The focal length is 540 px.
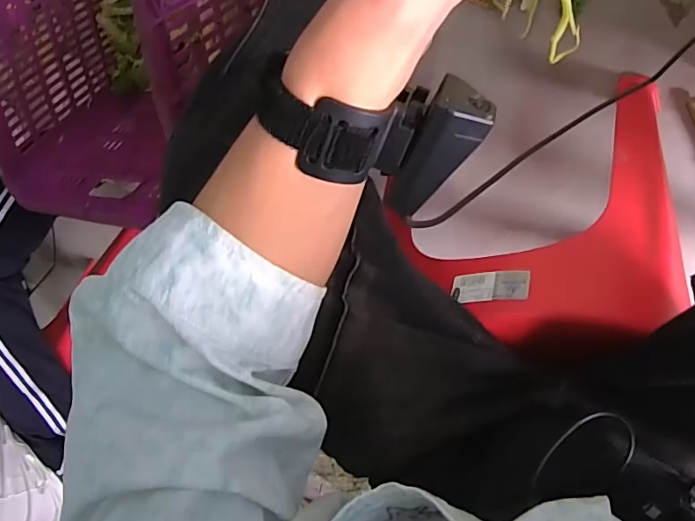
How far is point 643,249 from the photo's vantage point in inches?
18.65

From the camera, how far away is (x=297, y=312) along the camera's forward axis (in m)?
0.279

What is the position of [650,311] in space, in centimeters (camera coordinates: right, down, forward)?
(27.3, 5.5, 44.1)

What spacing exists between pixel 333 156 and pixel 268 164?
3.0 cm

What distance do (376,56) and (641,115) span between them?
1.872 feet

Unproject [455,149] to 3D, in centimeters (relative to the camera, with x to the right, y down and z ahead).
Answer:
(5.0, -5.2, 24.7)

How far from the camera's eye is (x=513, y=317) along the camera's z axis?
0.458m

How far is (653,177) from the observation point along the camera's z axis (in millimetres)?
547

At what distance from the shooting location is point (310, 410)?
0.308 metres

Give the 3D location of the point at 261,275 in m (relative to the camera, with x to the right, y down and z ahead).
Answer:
(-0.041, 0.008, 0.256)

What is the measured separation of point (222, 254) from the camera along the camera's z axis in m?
0.250

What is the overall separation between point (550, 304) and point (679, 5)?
19.31 inches

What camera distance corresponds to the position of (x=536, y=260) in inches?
19.22

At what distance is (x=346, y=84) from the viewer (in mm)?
209

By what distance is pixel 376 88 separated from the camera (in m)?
0.214
